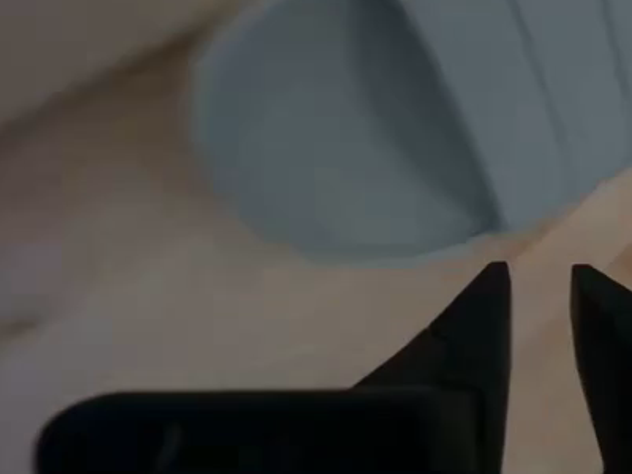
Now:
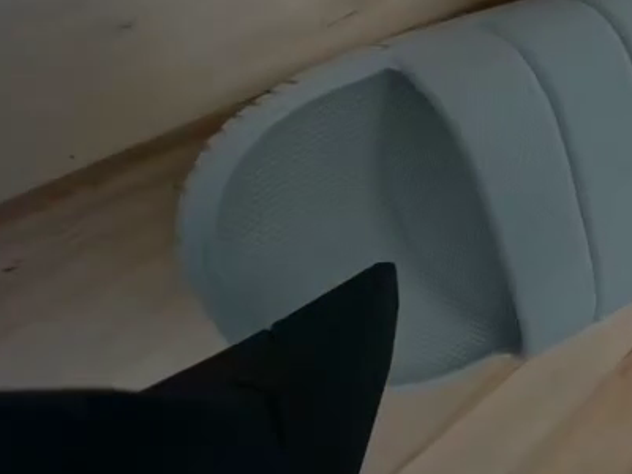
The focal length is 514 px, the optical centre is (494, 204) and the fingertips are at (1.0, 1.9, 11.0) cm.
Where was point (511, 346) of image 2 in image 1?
[493, 228]
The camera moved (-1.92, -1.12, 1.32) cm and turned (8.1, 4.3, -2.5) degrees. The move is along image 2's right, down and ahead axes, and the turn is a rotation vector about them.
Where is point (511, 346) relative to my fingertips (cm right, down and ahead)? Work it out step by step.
Match in image 1: (493, 228)
Lens distortion: small
Corrected for the turn = (493, 228) rotated by (-8.1, -4.3, 2.5) degrees = (451, 301)
Parallax in x = 451 - 511 = -60 px
Pixels from centre = 451 - 494 = -43 px
Depth = (focal length · move right - pixels from centre · move ahead) / parallax = (514 · (-1.92) - (-43) · 1.32) / (-60) = (-986.88 - (-56.76)) / (-60) = -930.12 / (-60) = 15.5 cm
Right of the camera = (x - centre x) · depth / focal length = (511 - 494) · 15.5 / 514 = 0.5 cm
Down from the camera = (y - centre y) · depth / focal length = (346 - 204) · 15.5 / 514 = 4.3 cm
Offset = (right, down, depth) - fingertips = (0.5, 4.3, 15.5) - (1.0, 1.9, 11.0) = (-0.5, 2.4, 4.5) cm
Would the fingertips close on that exact spot? no
